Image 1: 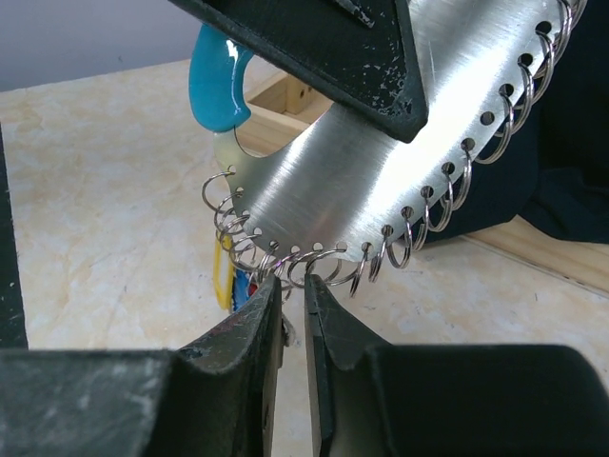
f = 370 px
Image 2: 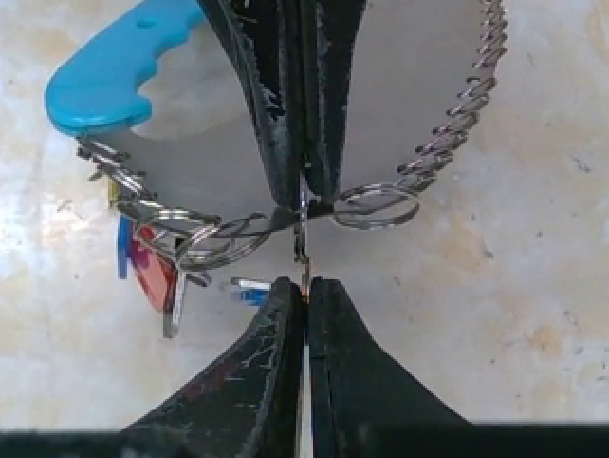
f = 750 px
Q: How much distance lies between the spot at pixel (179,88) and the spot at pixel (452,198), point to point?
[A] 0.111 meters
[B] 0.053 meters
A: [A] 0.111 meters
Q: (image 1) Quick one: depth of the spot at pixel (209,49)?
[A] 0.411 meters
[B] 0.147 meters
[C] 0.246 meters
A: [B] 0.147 meters
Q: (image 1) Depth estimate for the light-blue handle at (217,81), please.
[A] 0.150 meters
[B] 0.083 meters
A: [A] 0.150 meters
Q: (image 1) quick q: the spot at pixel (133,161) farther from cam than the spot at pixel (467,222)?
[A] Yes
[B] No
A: [A] Yes
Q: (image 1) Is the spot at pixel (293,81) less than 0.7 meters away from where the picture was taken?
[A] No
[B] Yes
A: [B] Yes
